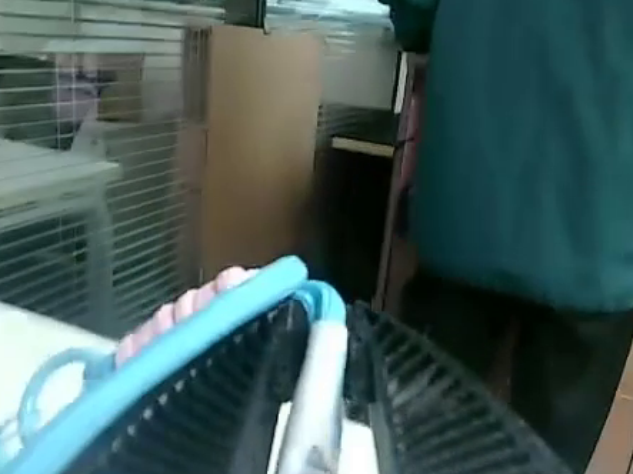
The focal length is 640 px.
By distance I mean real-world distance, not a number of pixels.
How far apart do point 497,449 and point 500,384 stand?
0.924 metres

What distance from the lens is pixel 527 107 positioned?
2.610 feet

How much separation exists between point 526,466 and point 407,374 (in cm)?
2.6

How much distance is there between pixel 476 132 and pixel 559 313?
26.6cm

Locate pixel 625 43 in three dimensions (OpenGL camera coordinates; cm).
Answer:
(35.8, 22.5, -72.2)

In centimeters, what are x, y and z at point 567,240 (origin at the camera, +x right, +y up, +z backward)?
(32.1, -0.5, -80.3)

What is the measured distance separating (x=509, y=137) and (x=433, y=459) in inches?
30.69

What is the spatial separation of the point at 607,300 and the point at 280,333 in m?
0.787

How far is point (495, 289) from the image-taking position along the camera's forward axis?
2.840 feet

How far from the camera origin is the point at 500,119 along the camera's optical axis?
32.22 inches

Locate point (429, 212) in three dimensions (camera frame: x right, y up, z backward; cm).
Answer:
(16.3, 3.6, -92.0)

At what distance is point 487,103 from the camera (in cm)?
82.4

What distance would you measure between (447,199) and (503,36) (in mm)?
227

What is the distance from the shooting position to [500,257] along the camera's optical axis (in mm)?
848

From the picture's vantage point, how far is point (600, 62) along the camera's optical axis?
738 millimetres

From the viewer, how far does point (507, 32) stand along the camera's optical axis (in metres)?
0.788

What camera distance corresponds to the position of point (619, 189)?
2.510 ft

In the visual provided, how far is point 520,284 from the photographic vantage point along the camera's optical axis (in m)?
0.841
